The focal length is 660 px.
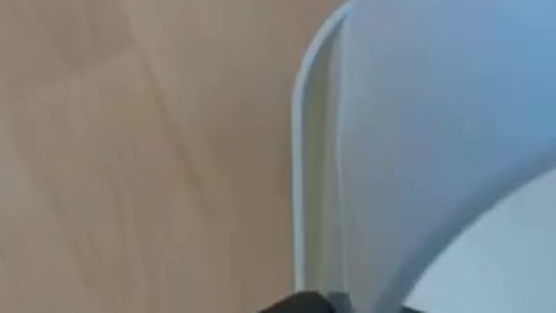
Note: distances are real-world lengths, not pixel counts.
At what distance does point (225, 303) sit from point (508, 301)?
98mm

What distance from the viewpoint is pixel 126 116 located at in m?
0.206

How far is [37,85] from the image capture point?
203 millimetres

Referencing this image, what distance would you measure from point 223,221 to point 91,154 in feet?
0.154

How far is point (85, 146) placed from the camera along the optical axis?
0.206 meters

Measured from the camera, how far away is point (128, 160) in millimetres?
209

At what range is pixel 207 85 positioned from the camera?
207 millimetres

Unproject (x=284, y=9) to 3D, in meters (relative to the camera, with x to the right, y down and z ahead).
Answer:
(0.002, -0.045, 0.205)

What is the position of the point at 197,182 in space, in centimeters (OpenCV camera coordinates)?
(-2.6, 0.9, 21.2)

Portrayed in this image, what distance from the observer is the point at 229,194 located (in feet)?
0.702

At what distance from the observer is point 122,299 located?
21.5cm

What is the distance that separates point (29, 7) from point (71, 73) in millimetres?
23

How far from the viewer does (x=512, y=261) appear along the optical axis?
0.493 feet

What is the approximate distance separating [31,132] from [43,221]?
29mm

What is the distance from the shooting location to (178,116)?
0.208 meters

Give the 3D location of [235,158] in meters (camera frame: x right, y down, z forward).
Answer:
(-0.014, 0.001, 0.212)
